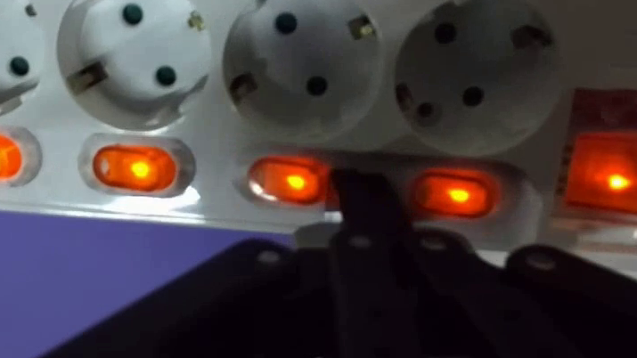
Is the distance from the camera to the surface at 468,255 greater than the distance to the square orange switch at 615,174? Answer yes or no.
No
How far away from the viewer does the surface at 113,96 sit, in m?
Looks like 0.17 metres.
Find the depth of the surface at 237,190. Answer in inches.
The depth is 7 inches.
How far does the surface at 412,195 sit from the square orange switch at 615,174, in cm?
Close to 5 centimetres.
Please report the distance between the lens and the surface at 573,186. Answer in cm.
18 centimetres.
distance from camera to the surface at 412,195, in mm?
173 millimetres or so.
